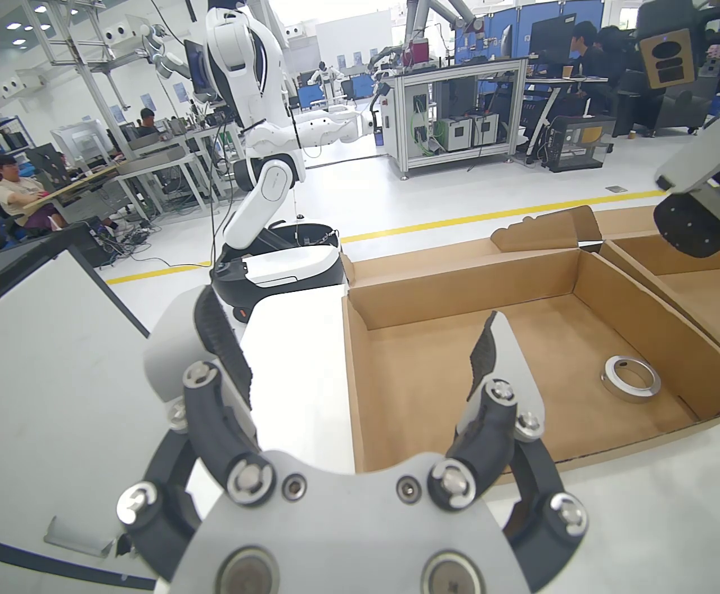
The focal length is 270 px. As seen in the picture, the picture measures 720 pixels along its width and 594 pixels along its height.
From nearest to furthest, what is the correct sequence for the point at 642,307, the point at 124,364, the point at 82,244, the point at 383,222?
the point at 642,307 → the point at 124,364 → the point at 383,222 → the point at 82,244

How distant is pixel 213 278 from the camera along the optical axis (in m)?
1.316

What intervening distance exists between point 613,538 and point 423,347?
0.751 ft

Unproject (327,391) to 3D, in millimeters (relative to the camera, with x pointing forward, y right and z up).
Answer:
(329, -27, -111)

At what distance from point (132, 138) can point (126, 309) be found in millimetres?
3905

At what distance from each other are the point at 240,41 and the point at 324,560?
3.901ft

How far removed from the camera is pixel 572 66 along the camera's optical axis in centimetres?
208.6

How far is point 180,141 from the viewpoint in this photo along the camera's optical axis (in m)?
2.915

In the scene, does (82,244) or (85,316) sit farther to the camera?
(82,244)

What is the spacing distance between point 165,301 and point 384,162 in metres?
2.778

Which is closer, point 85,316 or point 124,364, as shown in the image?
point 85,316

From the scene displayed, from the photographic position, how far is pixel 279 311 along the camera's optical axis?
455mm

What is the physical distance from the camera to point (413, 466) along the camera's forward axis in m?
0.061

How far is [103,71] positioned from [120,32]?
61.4 centimetres

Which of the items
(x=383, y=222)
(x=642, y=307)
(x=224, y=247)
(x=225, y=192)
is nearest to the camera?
(x=642, y=307)

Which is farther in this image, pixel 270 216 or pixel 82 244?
pixel 82 244

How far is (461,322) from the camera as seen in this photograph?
0.358 m

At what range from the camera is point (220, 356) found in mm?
87

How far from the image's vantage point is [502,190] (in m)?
2.221

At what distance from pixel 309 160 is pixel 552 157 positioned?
9.793 feet

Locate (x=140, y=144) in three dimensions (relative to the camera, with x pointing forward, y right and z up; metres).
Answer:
(2.961, -2.437, 1.805)

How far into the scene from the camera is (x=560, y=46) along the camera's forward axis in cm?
200.8

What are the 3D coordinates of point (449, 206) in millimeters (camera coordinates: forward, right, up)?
(2154, 801, 760)
